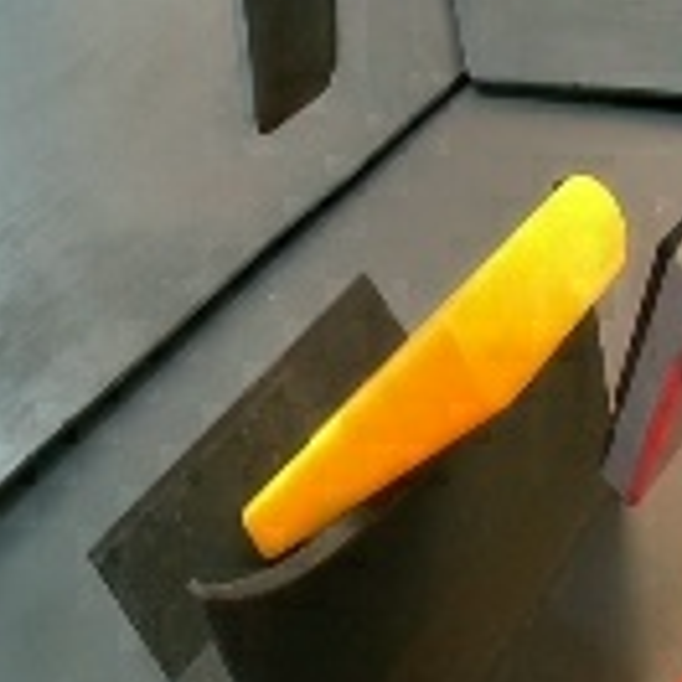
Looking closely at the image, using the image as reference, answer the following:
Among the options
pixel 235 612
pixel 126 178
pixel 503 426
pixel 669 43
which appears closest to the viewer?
pixel 235 612

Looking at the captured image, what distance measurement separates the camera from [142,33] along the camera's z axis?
1.445 feet

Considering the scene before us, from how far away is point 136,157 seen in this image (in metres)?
0.416

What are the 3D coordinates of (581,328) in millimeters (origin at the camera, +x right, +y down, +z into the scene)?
(64, -3, 212)

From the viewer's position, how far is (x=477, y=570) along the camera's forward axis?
0.199 metres

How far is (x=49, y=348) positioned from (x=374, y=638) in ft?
0.803

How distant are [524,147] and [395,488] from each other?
25.6 cm

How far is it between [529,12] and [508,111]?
0.043 m

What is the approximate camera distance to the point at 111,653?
0.270 m

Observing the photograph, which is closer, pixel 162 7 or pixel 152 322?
pixel 152 322

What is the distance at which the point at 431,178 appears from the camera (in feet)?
1.374

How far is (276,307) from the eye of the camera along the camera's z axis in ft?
1.270

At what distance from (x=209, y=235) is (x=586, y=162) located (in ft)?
0.605

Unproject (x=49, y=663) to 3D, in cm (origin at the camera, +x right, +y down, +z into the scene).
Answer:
(-10.0, 8.3, 27.8)

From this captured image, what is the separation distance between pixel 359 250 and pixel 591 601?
20.8 centimetres

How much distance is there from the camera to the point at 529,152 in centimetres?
39.8

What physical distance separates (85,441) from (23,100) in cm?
13.6

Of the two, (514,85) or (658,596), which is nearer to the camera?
(658,596)

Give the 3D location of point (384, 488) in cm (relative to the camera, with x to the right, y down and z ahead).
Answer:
(1.0, 2.5, 17.8)

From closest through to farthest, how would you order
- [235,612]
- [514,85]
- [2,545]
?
[235,612]
[2,545]
[514,85]

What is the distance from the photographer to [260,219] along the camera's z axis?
0.421 meters

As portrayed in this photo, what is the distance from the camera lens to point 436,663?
0.195 metres

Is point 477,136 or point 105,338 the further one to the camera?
point 477,136
